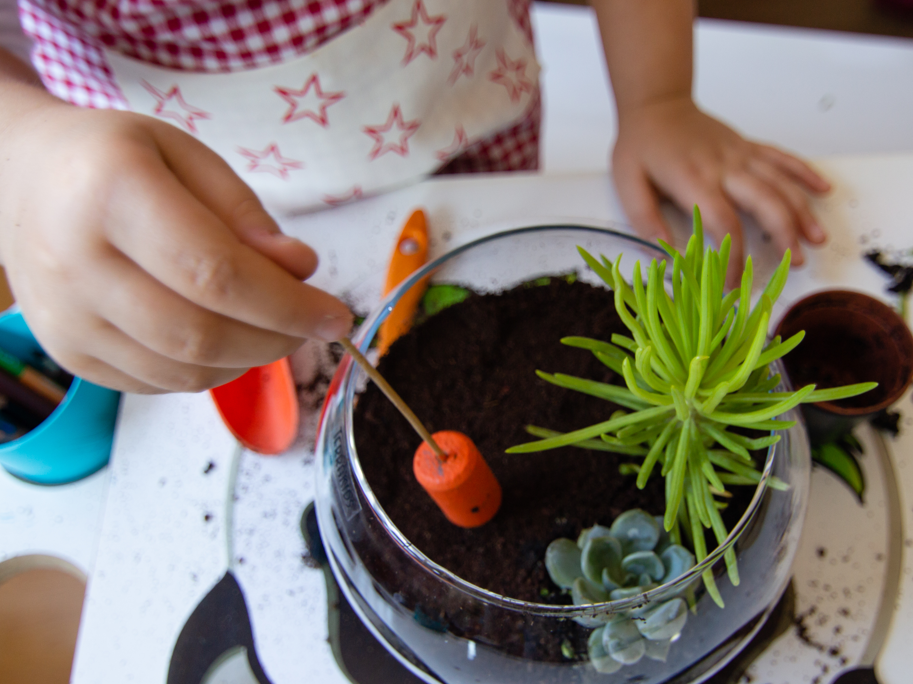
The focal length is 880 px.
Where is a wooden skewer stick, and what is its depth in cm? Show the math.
Pixel: (393, 397)
Edges: (342, 338), (445, 461)
Size in the image = sqrt((445 - 342)**2 + (461 - 338)**2) = 160 px
Actual size ~ 5.2 cm
Distance = focal length * actual size / size in the image = 880 * 5.2 / 160 = 28.6 cm
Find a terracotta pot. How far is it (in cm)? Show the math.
Pixel: (848, 357)
Edges: (843, 290), (852, 427)
Size in the image = sqrt((852 - 843)**2 + (427 - 290)**2) = 137 px
Actual size ~ 5.8 cm
Distance = focal length * actual size / size in the image = 880 * 5.8 / 137 = 37.3 cm
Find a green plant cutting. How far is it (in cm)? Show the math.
Pixel: (688, 387)
Edges: (696, 207), (714, 600)
Size in the image = sqrt((714 - 696)**2 + (600 - 207)**2) = 393 px
Actual size ~ 13.1 cm
Distance = focal length * actual size / size in the image = 880 * 13.1 / 393 = 29.3 cm
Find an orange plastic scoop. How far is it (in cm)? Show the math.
Pixel: (401, 272)
Edges: (383, 354), (419, 208)
Size in the image = sqrt((419 - 383)**2 + (354 - 208)**2) = 150 px
Actual size ~ 7.3 cm
Distance = focal length * actual size / size in the image = 880 * 7.3 / 150 = 42.8 cm
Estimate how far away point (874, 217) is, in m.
0.44
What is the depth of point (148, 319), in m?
0.27
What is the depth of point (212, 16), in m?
0.39
